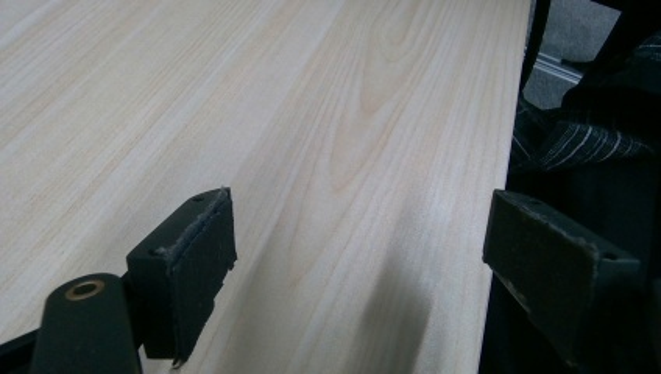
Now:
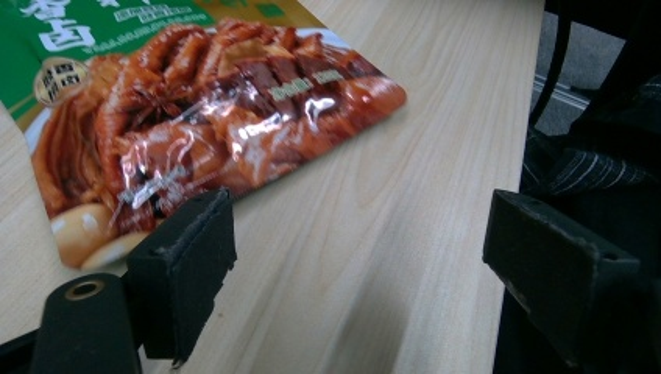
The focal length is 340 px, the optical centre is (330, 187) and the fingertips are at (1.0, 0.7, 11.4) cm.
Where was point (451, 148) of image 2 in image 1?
[435, 124]
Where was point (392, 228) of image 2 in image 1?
[370, 213]
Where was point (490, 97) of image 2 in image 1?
[477, 67]
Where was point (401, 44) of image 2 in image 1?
[381, 10]
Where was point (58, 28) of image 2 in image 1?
out of view
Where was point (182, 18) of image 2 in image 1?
out of view
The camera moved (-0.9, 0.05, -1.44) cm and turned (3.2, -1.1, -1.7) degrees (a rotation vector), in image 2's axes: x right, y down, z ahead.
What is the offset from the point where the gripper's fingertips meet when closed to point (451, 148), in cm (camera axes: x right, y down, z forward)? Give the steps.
In image 1: (435, 124)
Lens distortion: small
Corrected for the turn = (435, 124) rotated by (-3.2, 1.1, 1.7) degrees = (443, 146)
Parallax in x = 443 − 451 = -8 px, too small to triangulate
Depth ≈ 17.7 cm
Right of the camera = (x − centre x) × depth ÷ focal length = (451 − 330) × 17.7 ÷ 340 = 6.3 cm
Down from the camera = (y − centre y) × depth ÷ focal length = (148 − 187) × 17.7 ÷ 340 = -2.0 cm
Offset = (right, down, depth) − fingertips = (6.3, -2.0, 17.7) − (1.0, 0.7, 11.4) = (5.3, -2.7, 6.3) cm
Would the fingertips close on that exact spot? no
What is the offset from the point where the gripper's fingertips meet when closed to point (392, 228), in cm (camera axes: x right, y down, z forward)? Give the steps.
In image 1: (370, 213)
Lens distortion: small
Corrected for the turn = (370, 213) rotated by (-3.2, 1.1, 1.7) degrees = (376, 234)
Parallax in x = 376 − 392 = -16 px
Pixels from centre = 376 − 330 = 46 px
Depth = (focal length × move right − pixels from centre × move ahead) ÷ parallax = (340 × (-0.9) − 46 × (-1.44)) ÷ (-16) = (-306 − (-66.24)) ÷ (-16) = -239.76 ÷ (-16) = 15.0 cm
Right of the camera = (x − centre x) × depth ÷ focal length = (392 − 330) × 15.0 ÷ 340 = 2.7 cm
Down from the camera = (y − centre y) × depth ÷ focal length = (228 − 187) × 15.0 ÷ 340 = 1.8 cm
Offset = (right, down, depth) − fingertips = (2.7, 1.8, 15.0) − (1.0, 0.7, 11.4) = (1.7, 1.1, 3.6) cm
Would the fingertips close on that exact spot? no
